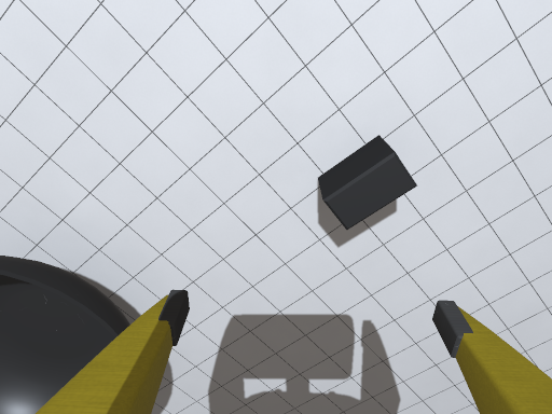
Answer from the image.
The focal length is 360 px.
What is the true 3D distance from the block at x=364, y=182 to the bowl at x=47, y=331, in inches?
9.3 inches
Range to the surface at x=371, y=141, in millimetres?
187 millimetres
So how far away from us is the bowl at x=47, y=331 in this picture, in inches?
9.8 inches
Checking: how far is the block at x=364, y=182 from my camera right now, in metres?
0.166 metres
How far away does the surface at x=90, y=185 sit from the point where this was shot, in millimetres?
206 millimetres
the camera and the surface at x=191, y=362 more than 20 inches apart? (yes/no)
no
